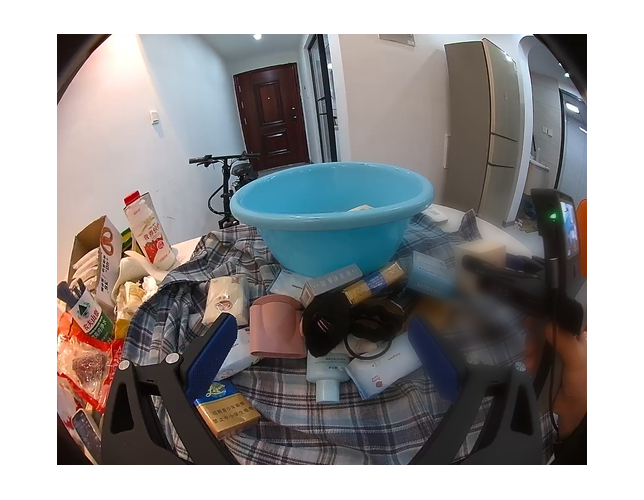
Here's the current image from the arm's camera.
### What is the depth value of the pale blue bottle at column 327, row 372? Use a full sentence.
The image puts the pale blue bottle at column 327, row 372 at a depth of 17.3 centimetres.

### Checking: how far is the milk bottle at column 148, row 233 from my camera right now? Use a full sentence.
Looking through the camera, the milk bottle at column 148, row 233 is about 30.3 centimetres away.

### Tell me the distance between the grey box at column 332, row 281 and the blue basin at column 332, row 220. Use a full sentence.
The direct distance between the grey box at column 332, row 281 and the blue basin at column 332, row 220 works out to 6.8 centimetres.

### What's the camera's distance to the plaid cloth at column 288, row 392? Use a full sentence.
The distance from the camera to the plaid cloth at column 288, row 392 is 17.5 centimetres.

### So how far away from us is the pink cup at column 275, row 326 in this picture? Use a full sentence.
From the lens, the pink cup at column 275, row 326 is about 20.0 centimetres away.

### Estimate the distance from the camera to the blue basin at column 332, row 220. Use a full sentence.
From the lens, the blue basin at column 332, row 220 is about 17.0 centimetres away.

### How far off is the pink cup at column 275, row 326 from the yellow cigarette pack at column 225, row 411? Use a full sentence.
The distance separating the yellow cigarette pack at column 225, row 411 and the pink cup at column 275, row 326 is roughly 10.4 centimetres.

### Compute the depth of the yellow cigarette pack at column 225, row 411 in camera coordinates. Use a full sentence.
Looking through the camera, the yellow cigarette pack at column 225, row 411 is about 12.9 centimetres away.

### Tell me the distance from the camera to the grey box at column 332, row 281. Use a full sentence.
Along the camera's viewing axis, the grey box at column 332, row 281 is 20.9 centimetres out.

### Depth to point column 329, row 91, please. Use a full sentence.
The distance from the camera to point column 329, row 91 is 169.2 centimetres.

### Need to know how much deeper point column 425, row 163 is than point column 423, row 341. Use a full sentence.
The distance from the camera to point column 425, row 163 exceeds that to point column 423, row 341 by 136.5 centimetres.

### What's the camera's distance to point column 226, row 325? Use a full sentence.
Point column 226, row 325 lies at roughly 9.4 centimetres from the camera.

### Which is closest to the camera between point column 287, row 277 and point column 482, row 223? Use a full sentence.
The nearer to the camera, of point column 287, row 277 and point column 482, row 223, is point column 287, row 277.

